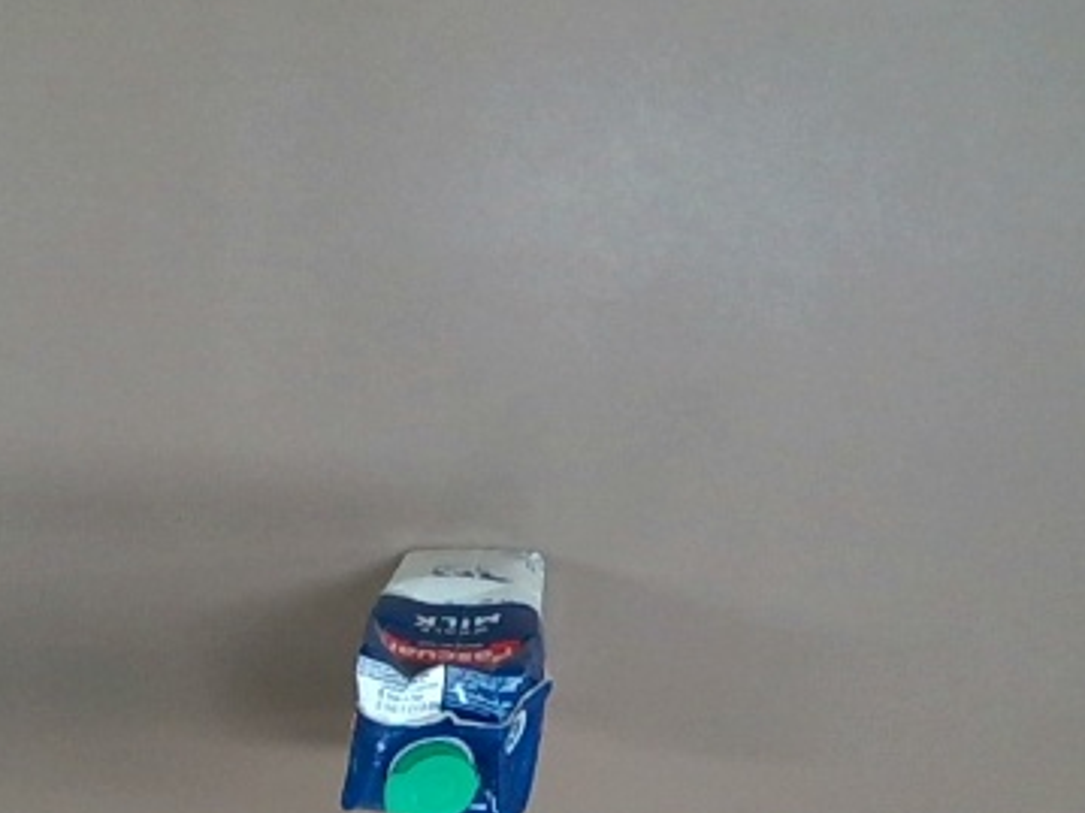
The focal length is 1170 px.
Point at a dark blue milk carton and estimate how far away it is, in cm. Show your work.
Pixel: (454, 684)
Opposite edges: (359, 674), (545, 695)
Span in the image = sqrt((545 - 359)^2 + (695 - 674)^2) = 187 px
Real span ≈ 7.2 cm
Depth = focal length * real span / span in the image = 1170 * 7.2 / 187 = 45.0 cm
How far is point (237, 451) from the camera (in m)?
0.61
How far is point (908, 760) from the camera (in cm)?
64.3
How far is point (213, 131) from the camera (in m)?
0.59
